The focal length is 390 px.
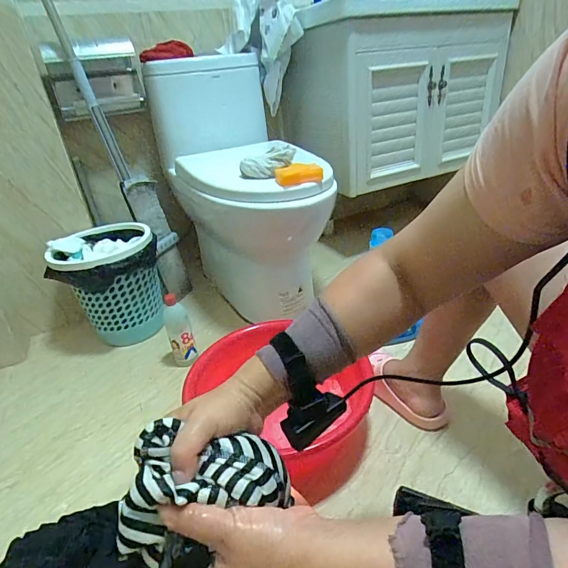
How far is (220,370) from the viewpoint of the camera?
86.4 cm

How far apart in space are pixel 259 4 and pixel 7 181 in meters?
0.831

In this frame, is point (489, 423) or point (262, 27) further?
point (262, 27)

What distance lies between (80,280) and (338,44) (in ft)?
3.312

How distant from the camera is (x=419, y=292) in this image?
0.413m

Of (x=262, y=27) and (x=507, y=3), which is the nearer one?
(x=262, y=27)

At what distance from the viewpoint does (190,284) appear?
1.344 m

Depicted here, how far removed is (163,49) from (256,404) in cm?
102.5

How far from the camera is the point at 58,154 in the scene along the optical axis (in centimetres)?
104.5

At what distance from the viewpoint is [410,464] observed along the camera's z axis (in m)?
0.720

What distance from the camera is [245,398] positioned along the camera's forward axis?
0.375 meters

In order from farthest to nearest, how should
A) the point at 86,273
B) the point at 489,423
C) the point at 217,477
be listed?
the point at 86,273
the point at 489,423
the point at 217,477

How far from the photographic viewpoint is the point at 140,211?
1.138 m

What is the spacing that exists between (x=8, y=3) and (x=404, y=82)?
1035 mm

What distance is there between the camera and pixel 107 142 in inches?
42.00

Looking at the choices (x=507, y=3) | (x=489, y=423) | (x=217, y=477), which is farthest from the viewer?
(x=507, y=3)

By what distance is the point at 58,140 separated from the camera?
1.037 m

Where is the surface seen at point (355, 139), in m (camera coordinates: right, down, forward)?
(0.211, -0.430, 1.151)

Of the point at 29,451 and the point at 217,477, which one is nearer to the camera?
the point at 217,477

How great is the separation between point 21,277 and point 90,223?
235 millimetres

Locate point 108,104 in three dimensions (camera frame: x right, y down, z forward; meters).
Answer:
(-0.505, -0.516, 1.115)

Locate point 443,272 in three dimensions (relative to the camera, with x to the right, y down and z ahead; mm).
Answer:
(167, -12, 404)

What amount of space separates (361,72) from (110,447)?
1125mm
